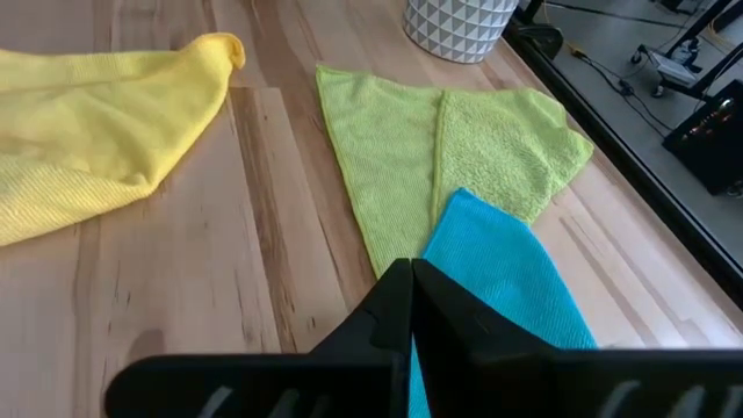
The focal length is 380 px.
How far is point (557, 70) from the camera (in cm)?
51.1
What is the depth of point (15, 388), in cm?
17.4
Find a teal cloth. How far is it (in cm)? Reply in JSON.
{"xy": [483, 249], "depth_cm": 29.9}
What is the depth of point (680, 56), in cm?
304.9
